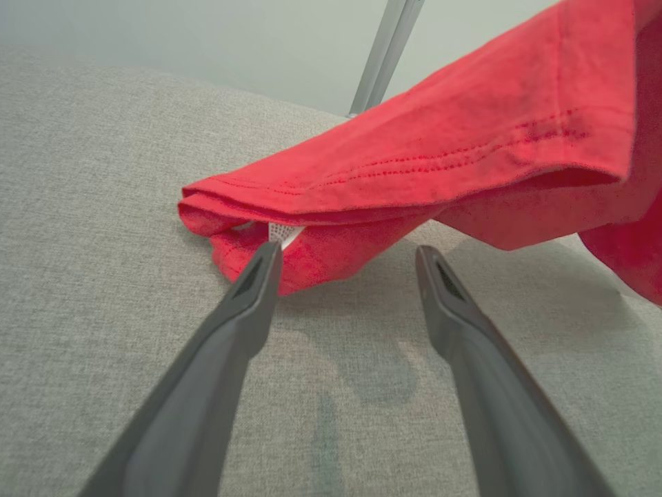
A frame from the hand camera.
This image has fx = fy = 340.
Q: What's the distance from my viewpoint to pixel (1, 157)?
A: about 18.6 centimetres
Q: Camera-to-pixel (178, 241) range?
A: about 18.6 centimetres
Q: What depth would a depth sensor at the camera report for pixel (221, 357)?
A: about 6.9 centimetres
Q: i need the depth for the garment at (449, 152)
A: about 11.1 centimetres
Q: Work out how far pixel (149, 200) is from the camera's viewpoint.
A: about 19.8 centimetres
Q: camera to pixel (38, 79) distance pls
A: about 24.6 centimetres
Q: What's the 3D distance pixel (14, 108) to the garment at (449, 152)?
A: about 28.2 centimetres
